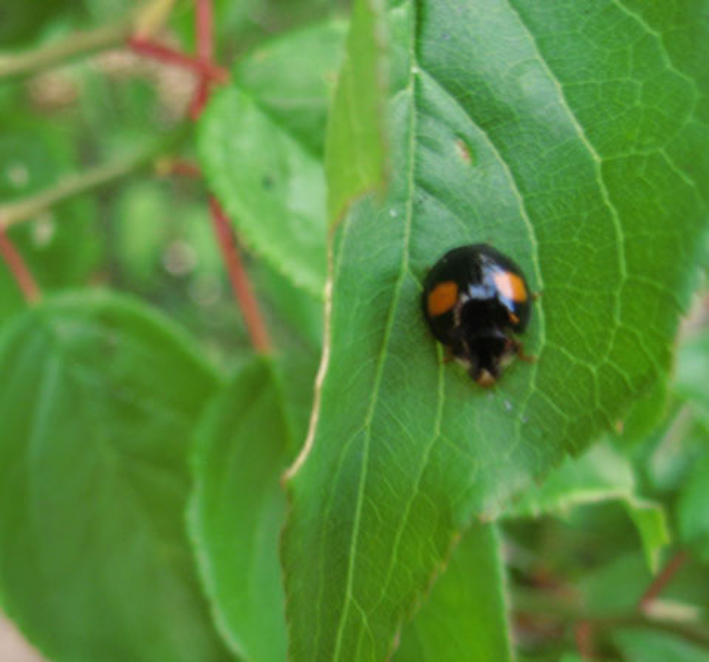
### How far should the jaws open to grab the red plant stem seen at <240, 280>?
0.001 metres

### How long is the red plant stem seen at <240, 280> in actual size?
0.010 metres

